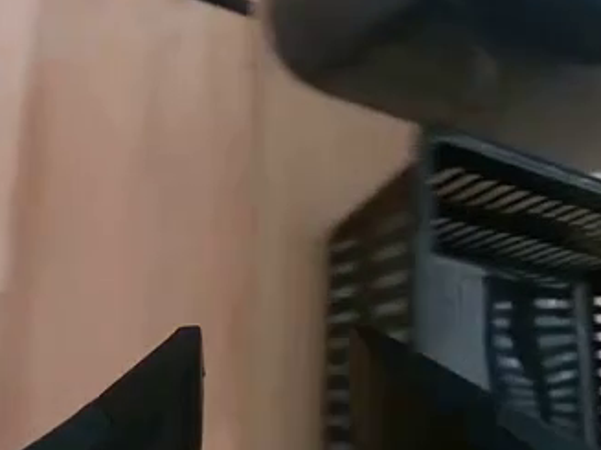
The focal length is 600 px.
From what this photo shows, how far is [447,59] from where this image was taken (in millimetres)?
179

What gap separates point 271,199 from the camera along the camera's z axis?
0.18 meters

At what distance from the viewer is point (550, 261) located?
249 millimetres

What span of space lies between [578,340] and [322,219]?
0.444 ft

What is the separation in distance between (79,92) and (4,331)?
5.13 inches

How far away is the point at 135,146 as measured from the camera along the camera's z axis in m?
0.32

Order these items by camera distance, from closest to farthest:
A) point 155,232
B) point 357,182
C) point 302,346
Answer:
point 302,346, point 357,182, point 155,232

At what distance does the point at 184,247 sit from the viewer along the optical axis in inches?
12.90

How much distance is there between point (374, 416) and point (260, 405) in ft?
0.26

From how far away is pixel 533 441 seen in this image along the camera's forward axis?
0.07 metres

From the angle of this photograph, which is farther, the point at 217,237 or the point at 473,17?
the point at 217,237

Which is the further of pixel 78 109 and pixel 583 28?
pixel 78 109

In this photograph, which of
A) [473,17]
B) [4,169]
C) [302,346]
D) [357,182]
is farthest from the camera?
[4,169]

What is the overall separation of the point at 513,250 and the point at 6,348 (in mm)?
222

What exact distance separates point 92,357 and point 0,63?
0.15 metres

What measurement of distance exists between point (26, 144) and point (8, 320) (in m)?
0.09

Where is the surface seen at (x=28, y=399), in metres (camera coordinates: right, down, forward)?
(-0.127, 0.081, 0.265)

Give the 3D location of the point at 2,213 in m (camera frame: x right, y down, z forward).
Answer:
(-0.144, -0.005, 0.275)

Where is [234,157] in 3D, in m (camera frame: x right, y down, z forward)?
(-0.040, -0.040, 0.359)

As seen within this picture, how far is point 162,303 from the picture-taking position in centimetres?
31.3

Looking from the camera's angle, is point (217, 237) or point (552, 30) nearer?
point (552, 30)

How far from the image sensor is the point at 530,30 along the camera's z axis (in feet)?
0.53

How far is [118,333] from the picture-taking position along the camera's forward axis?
296 mm
